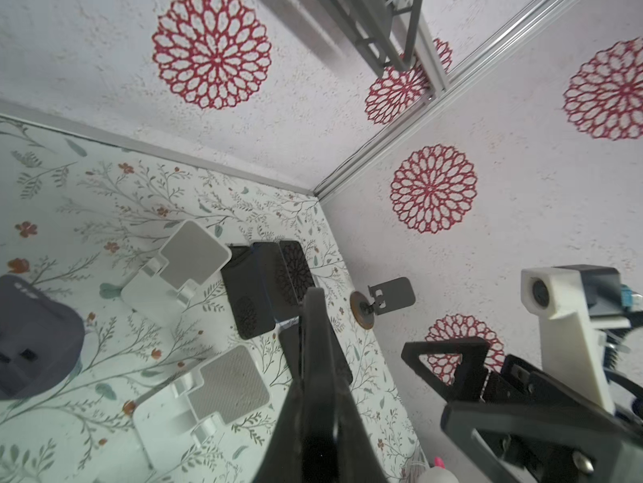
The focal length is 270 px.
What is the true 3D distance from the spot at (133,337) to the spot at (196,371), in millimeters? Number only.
86

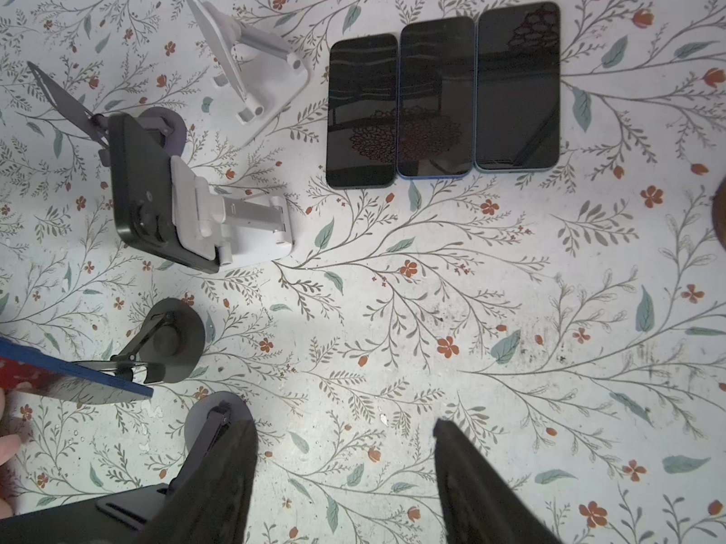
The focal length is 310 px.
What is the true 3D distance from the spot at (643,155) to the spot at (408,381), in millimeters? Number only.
274

